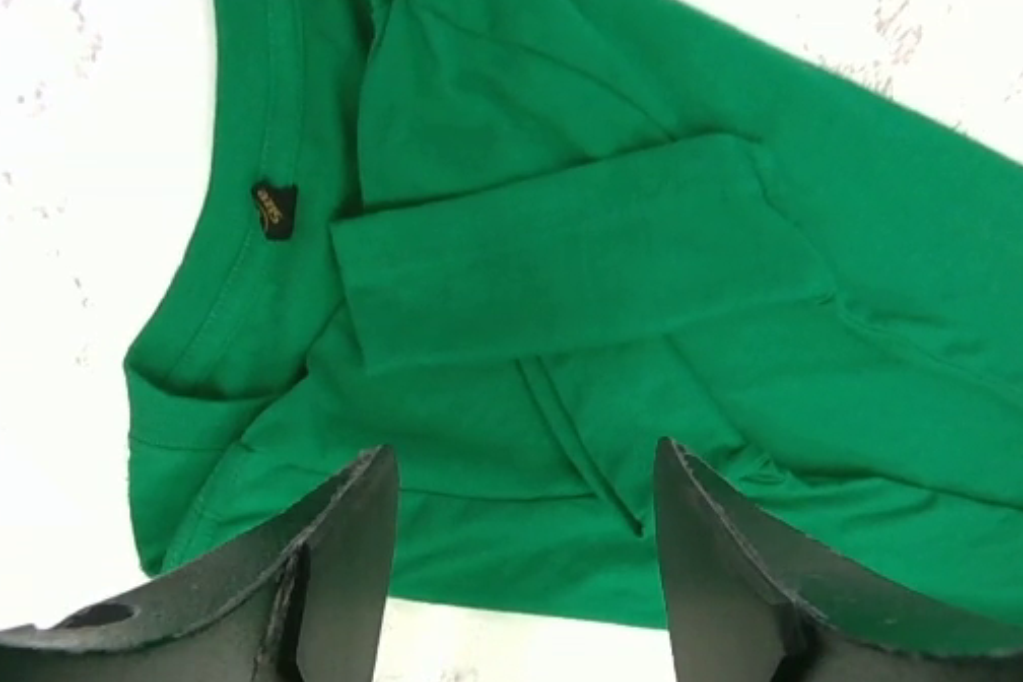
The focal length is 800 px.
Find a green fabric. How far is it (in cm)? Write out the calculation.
Pixel: (603, 226)
Opposite edges: (632, 621), (699, 12)
Span in pixels = sqrt((699 - 632)**2 + (621 - 12)**2) = 613 px
Actual span ~ 23.7 cm
Distance = focal length * actual span / span in pixels = 800 * 23.7 / 613 = 30.9 cm
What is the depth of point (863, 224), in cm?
32.4
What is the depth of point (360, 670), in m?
0.117
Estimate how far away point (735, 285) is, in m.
0.310
